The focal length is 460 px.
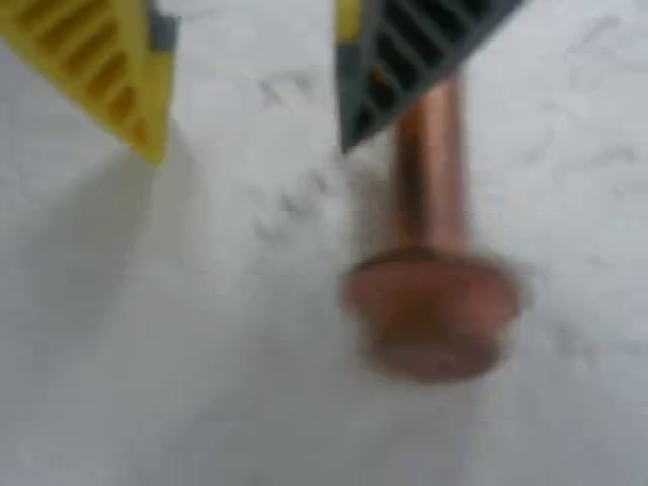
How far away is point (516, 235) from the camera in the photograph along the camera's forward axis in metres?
0.130

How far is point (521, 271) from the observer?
0.133 meters

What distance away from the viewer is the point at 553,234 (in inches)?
5.08

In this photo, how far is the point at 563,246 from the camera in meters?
0.130

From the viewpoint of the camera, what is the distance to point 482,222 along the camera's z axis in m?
0.130

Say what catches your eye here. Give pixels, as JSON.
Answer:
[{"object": "bolt", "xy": [431, 253]}]
